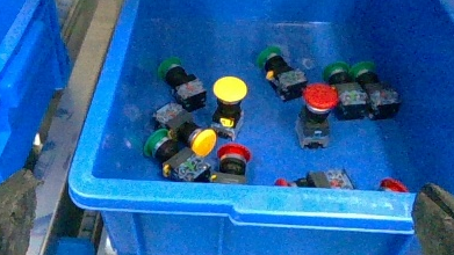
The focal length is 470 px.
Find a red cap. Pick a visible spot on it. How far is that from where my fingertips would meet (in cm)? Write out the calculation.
Where the fingertips would meet: pixel (219, 184), depth ≈ 10.2 cm
Red cap: pixel (321, 95), depth ≈ 54.3 cm
Ahead = object depth − fingertip depth = 54.3 − 10.2 = 44.1 cm
Right of the fingertips ≈ 15.7 cm
Down from the fingertips ≈ -1.1 cm
Total distance = √(ahead² + right² + down²) = √(44.1² + 15.7² + (-1.1)²) = 46.8 cm
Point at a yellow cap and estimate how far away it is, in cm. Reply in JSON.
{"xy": [230, 89], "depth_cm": 55.9}
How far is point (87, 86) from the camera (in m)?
0.578
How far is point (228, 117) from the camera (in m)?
0.564
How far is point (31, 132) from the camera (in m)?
0.513
